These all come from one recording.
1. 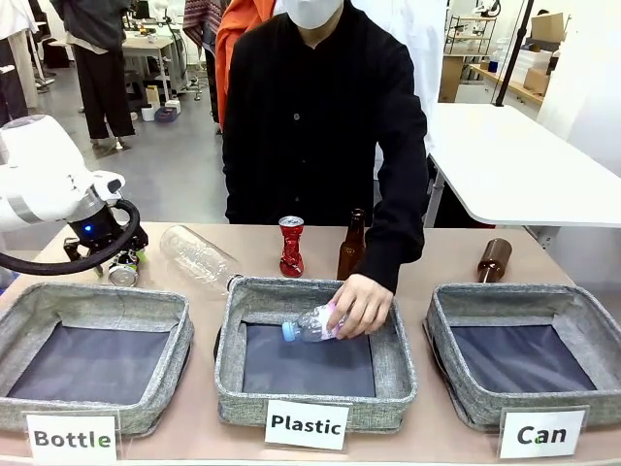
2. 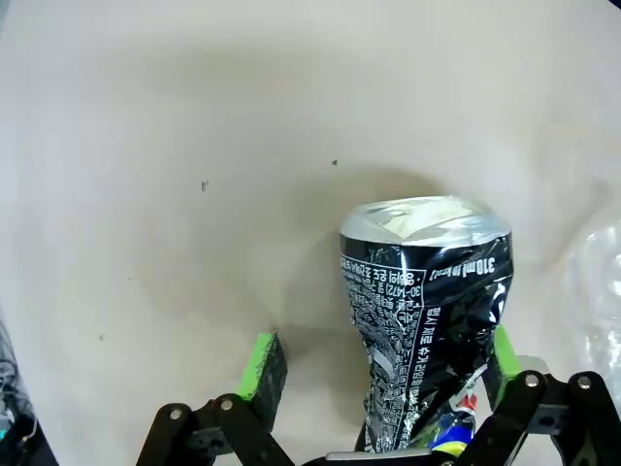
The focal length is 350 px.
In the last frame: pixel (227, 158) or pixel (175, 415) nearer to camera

pixel (175, 415)

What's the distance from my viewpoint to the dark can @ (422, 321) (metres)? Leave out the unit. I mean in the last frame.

0.100

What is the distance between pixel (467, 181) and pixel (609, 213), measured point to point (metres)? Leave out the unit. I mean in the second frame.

0.100

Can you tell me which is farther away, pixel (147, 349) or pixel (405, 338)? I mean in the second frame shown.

pixel (147, 349)

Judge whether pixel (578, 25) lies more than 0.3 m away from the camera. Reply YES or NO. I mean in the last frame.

NO

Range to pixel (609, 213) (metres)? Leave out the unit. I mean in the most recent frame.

0.145

